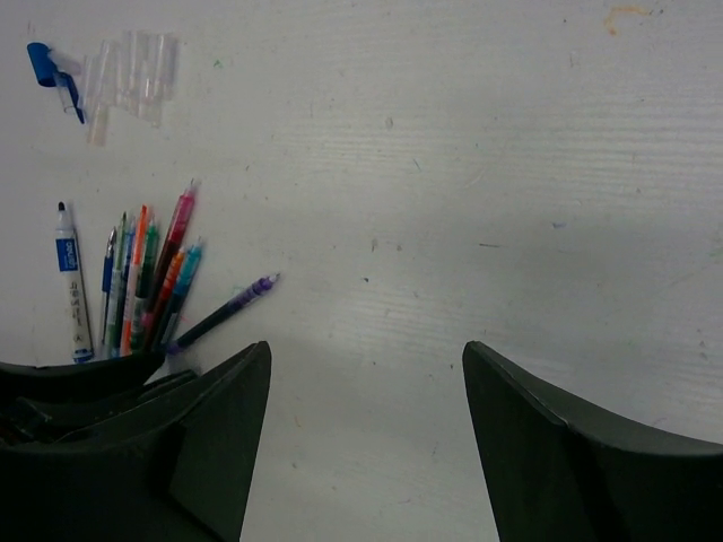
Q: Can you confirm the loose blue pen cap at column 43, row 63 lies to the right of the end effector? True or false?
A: false
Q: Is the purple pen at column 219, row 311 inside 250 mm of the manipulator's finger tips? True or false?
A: true
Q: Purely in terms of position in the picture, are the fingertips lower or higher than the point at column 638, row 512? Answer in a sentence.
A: The fingertips are higher in the picture.
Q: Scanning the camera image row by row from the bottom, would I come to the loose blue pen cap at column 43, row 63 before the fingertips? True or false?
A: False.
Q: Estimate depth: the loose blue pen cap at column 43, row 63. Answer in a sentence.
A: The estimated depth of the loose blue pen cap at column 43, row 63 from the camera is 352 mm.
